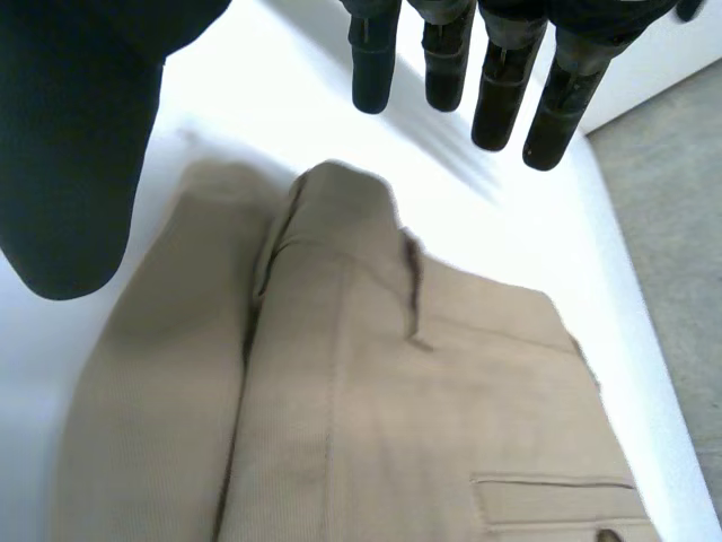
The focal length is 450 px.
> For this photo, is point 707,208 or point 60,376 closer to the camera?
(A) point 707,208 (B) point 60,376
B
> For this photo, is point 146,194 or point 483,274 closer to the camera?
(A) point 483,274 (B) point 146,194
B
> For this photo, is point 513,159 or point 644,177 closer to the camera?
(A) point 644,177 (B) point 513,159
B
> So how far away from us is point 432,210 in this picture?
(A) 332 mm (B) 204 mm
A
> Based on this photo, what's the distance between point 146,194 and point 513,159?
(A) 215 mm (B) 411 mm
B
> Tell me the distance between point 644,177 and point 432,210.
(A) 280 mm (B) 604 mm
B
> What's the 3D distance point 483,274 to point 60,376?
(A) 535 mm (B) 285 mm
B
